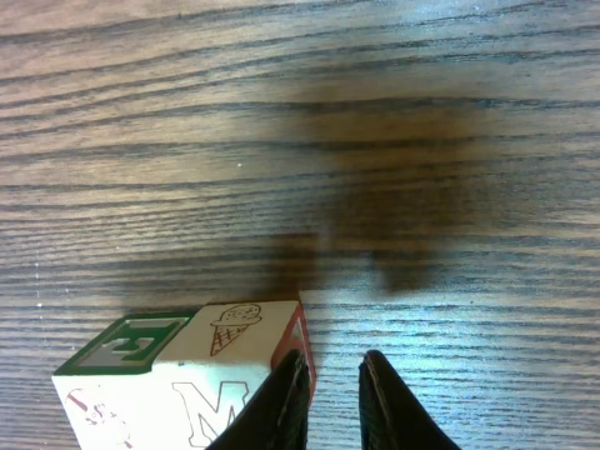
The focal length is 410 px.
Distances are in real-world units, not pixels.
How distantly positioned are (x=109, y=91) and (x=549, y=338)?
135 mm

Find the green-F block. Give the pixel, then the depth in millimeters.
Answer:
(133, 344), 115 millimeters

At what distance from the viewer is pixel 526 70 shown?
0.282 ft

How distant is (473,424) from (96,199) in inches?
5.10

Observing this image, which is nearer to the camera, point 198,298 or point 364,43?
point 364,43

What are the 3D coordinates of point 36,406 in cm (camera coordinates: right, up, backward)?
(-9.7, -6.7, -15.7)

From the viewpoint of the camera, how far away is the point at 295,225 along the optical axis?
111mm

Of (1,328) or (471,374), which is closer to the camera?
(471,374)

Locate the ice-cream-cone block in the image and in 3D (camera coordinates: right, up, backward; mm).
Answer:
[243,328], at (-15, -27, -107)

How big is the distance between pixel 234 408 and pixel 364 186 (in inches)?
2.43

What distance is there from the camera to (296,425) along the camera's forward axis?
0.275 ft

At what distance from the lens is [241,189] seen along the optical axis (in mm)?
111

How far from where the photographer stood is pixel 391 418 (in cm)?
6.2

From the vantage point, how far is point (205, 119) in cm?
10.7

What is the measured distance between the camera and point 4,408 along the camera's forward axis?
0.161 meters

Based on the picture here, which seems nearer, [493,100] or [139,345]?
[493,100]

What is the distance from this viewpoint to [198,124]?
0.108m

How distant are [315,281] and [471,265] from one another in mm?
42

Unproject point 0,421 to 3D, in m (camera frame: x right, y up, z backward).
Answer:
(-0.115, -0.076, -0.165)
